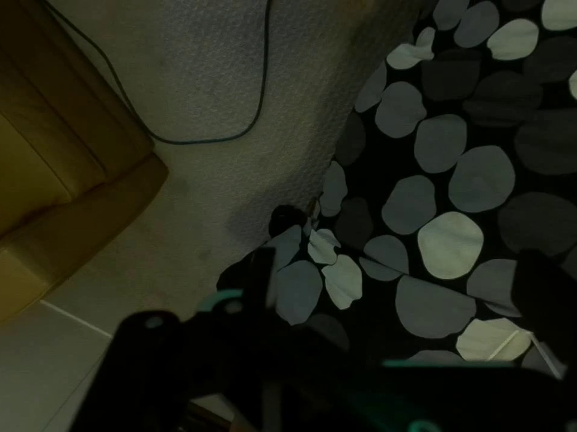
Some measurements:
When you look at this photo, can you tell me which of the two, the spot at (410,62) or the spot at (137,249), is positioned farther away from the camera that took it? Answer: the spot at (137,249)
distance camera the bedspread at (449,245) Answer: 52.6 cm
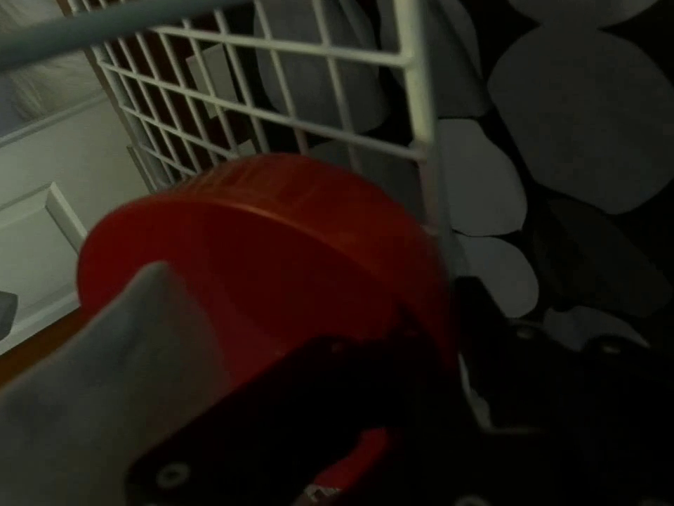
When you look at this photo, can you tell me which of the two, the spot at (583,66) or the spot at (120,156), is positioned farther away from the camera that took it? Answer: the spot at (120,156)
distance camera the spot at (68,192) Answer: 120.8 cm
